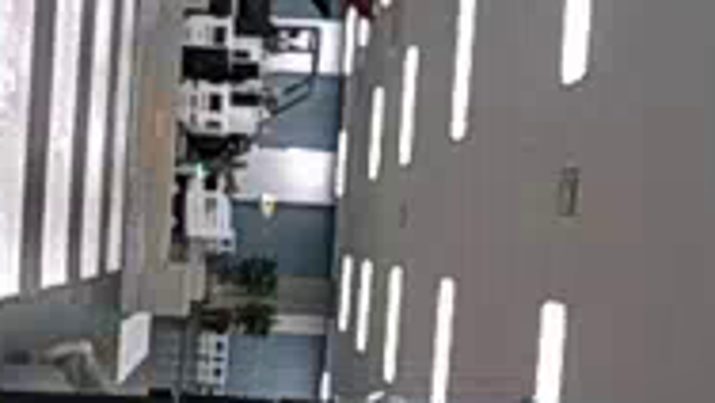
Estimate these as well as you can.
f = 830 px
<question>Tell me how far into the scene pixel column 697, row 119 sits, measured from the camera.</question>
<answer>approx. 337.3 cm</answer>
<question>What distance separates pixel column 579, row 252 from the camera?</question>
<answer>approx. 435.7 cm</answer>
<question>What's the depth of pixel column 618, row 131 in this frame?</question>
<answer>approx. 406.9 cm</answer>
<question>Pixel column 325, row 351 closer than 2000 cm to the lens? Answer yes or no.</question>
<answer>yes</answer>
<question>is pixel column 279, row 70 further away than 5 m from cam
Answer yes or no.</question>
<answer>yes</answer>
